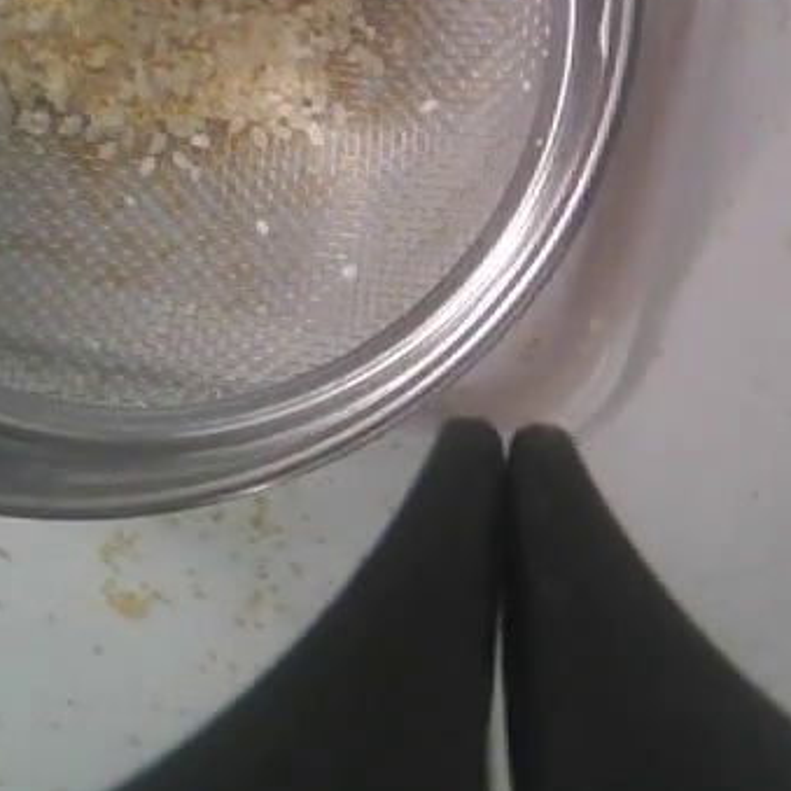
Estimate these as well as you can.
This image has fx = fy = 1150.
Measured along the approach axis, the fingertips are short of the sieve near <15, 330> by 13.8 cm.
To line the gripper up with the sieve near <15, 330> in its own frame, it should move 11.0 cm left and 3.5 cm down.
